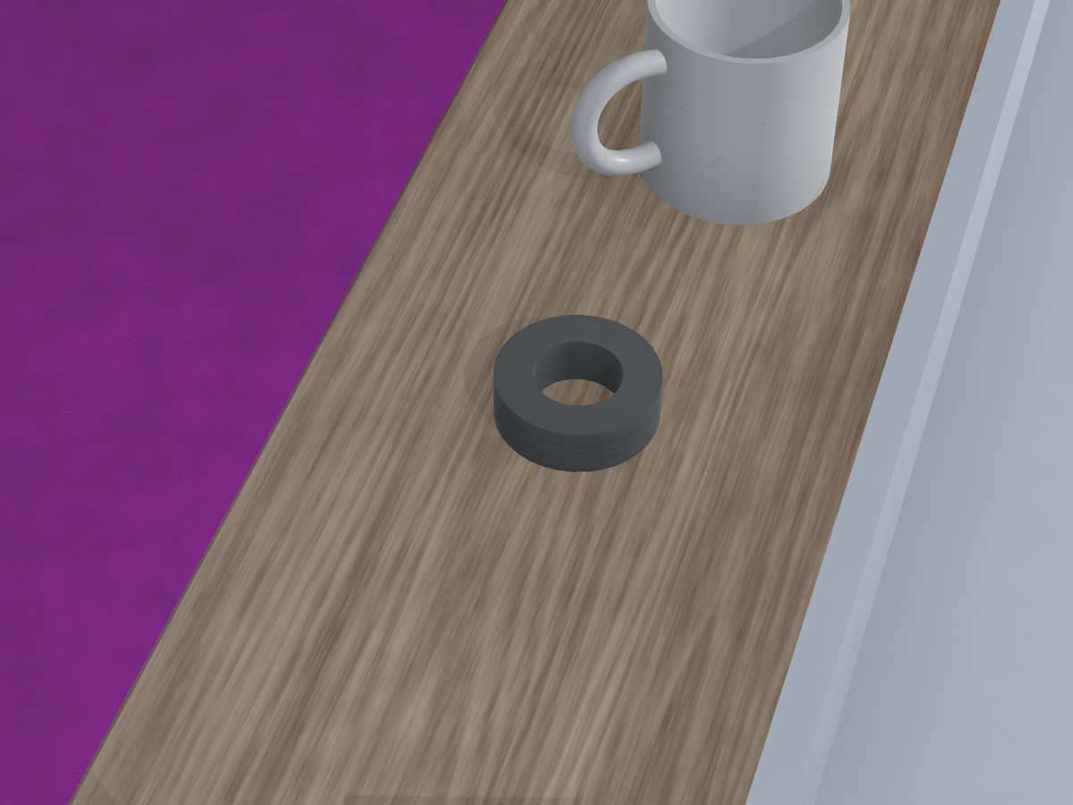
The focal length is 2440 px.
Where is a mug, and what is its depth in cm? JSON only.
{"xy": [727, 107], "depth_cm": 90.4}
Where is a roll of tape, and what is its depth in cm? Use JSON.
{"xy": [572, 426], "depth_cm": 84.2}
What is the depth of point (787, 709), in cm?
68.8
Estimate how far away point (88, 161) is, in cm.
221.6
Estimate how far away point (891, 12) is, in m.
1.040
